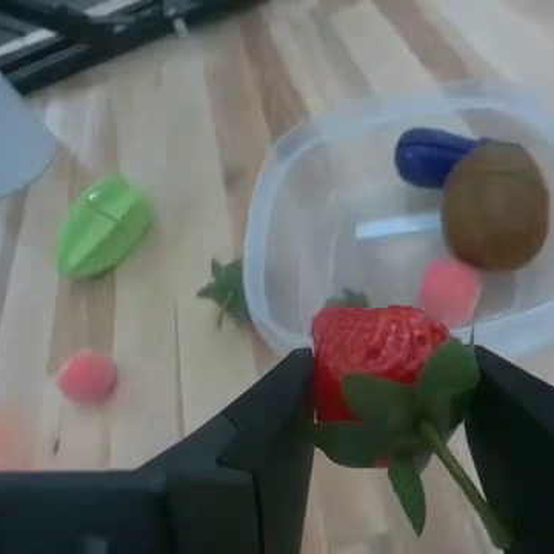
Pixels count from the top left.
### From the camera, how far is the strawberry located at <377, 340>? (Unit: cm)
9.2

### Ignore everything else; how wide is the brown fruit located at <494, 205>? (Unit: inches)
1.9

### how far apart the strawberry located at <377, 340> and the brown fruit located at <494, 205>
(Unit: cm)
15.8

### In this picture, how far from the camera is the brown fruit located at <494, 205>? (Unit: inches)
9.0

